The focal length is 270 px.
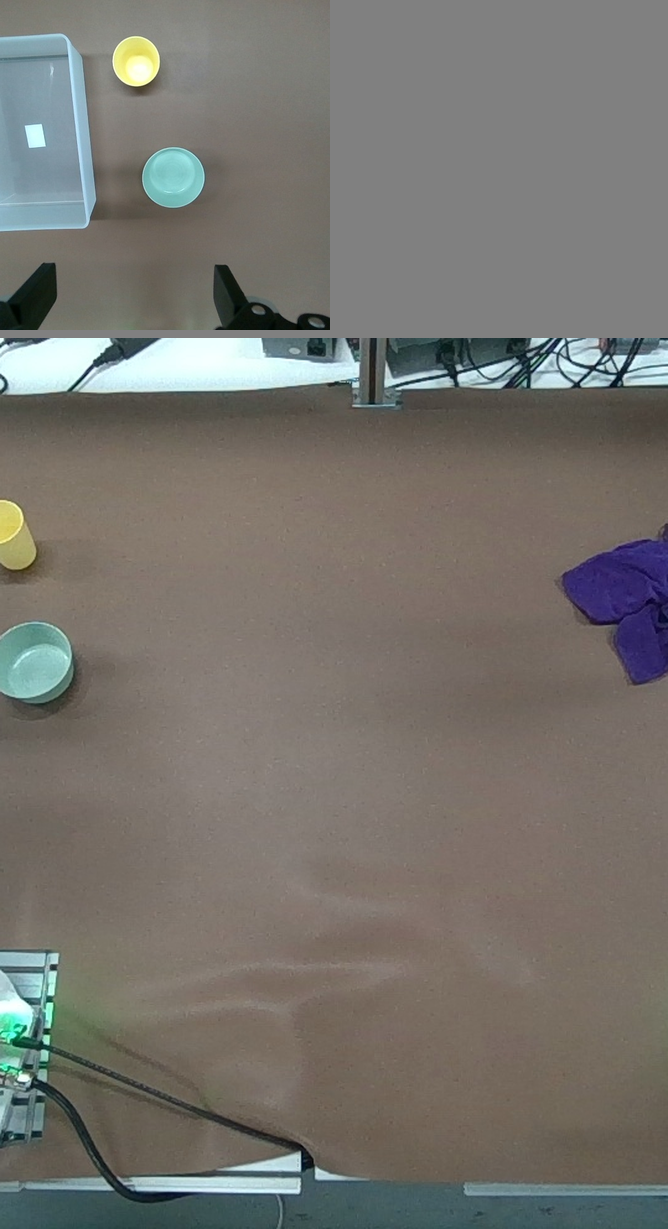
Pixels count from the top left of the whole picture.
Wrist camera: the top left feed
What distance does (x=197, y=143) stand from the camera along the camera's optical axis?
1.795 ft

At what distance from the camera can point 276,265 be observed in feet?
2.025

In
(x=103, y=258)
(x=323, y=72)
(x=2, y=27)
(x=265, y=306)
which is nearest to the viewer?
(x=265, y=306)

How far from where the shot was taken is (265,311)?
0.339 feet

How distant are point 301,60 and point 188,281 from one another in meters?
0.526

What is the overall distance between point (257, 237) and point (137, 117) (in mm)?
373

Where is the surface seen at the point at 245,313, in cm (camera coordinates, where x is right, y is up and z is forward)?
(3.1, -5.7, 10.3)

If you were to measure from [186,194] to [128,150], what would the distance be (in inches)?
5.90

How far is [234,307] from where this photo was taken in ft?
0.371

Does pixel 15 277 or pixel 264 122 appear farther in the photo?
pixel 15 277

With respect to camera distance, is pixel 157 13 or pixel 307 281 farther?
pixel 307 281

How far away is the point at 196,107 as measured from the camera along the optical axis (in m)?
0.530

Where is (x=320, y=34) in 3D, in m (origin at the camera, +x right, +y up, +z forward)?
(0.288, 0.243, 0.505)

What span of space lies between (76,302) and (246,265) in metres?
0.412

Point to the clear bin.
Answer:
(79, 110)

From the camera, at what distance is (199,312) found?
0.640m

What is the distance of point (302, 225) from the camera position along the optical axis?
597mm

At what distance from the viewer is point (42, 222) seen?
47.8 centimetres
